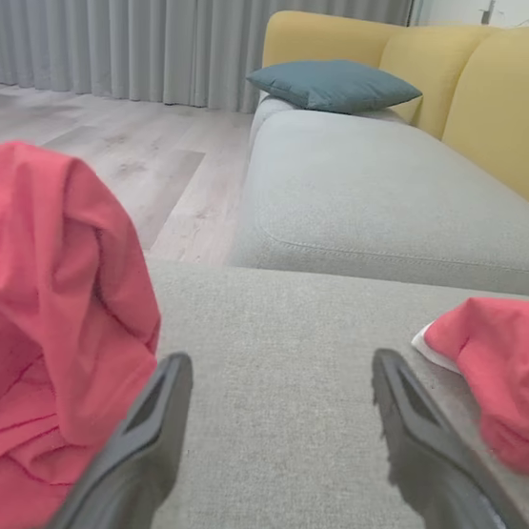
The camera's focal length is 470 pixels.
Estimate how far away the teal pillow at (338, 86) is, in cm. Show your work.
Real size ≈ 56.6 cm
Edge pixels: (255, 86), (413, 86)
Size in pixels = 413 - 255 = 158 px
Distance = focal length * real size / size in pixels = 470 * 56.6 / 158 = 168.4 cm
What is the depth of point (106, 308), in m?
0.227
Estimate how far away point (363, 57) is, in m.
2.476
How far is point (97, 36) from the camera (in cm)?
316.1
